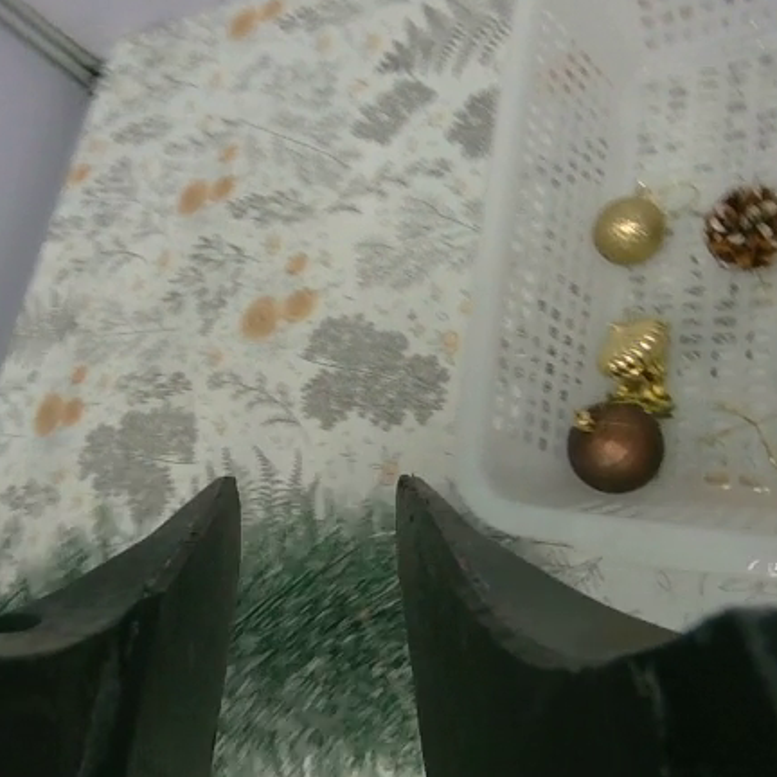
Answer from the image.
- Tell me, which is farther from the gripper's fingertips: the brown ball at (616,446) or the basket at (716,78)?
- The basket.
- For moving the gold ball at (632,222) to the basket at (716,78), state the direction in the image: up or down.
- Up.
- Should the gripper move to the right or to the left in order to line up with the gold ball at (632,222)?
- Right.
